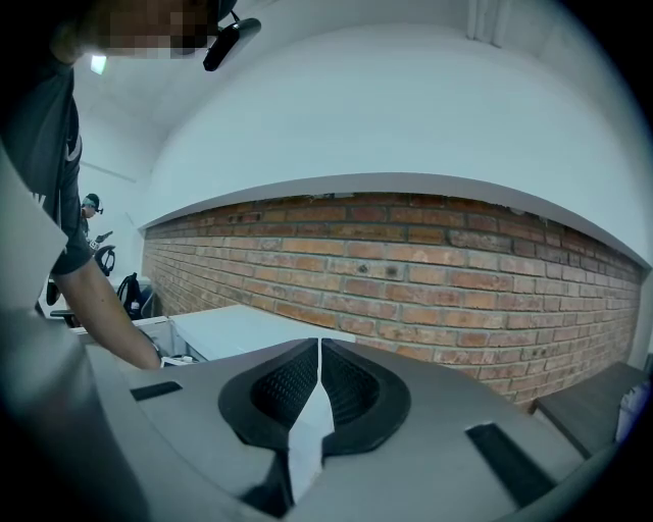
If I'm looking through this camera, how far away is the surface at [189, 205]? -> 63.6 centimetres
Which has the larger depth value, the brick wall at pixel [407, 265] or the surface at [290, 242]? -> the surface at [290, 242]
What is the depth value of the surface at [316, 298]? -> 51.5 centimetres
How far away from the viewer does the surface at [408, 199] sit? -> 43.9 centimetres
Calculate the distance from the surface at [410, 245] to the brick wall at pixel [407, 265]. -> 6.3 centimetres
